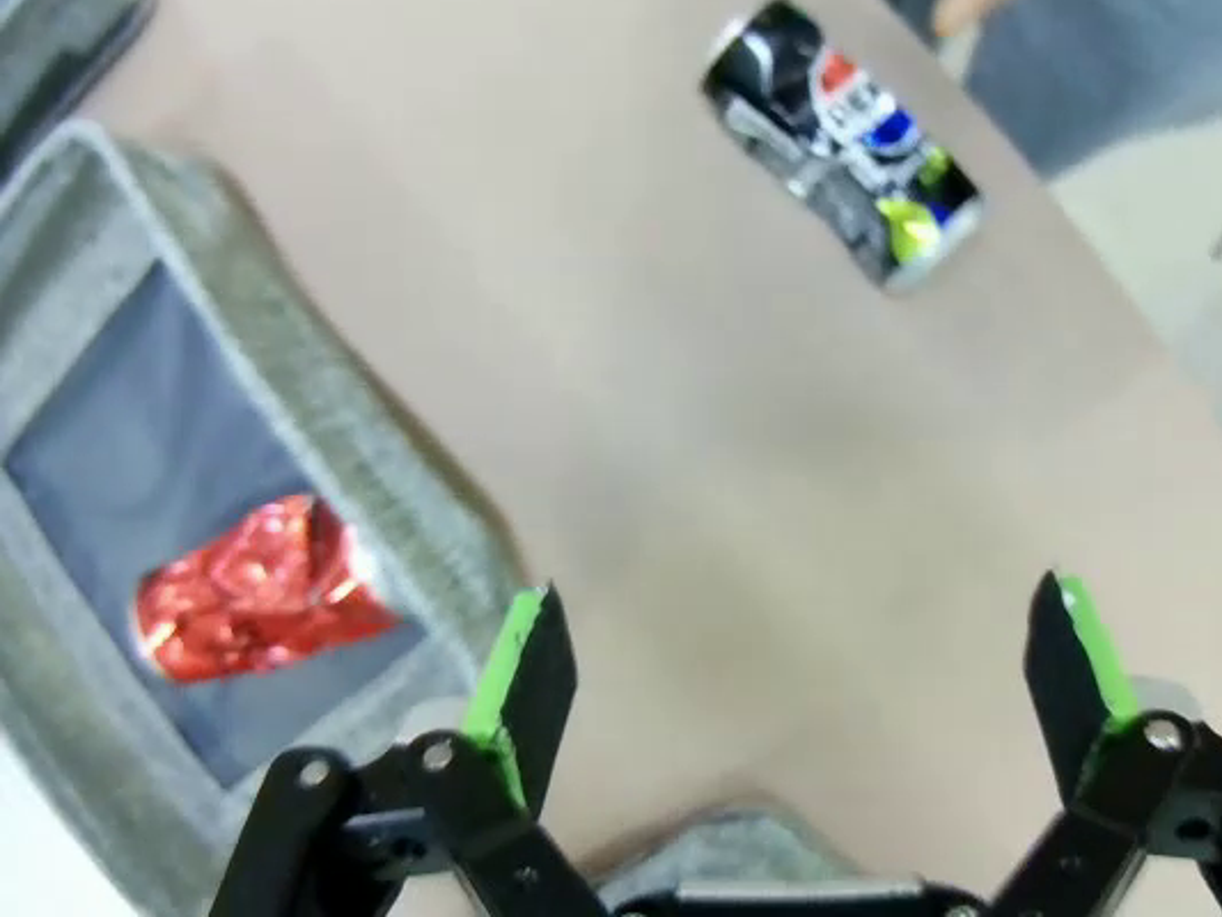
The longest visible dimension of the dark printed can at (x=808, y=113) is 11.1 centimeters.
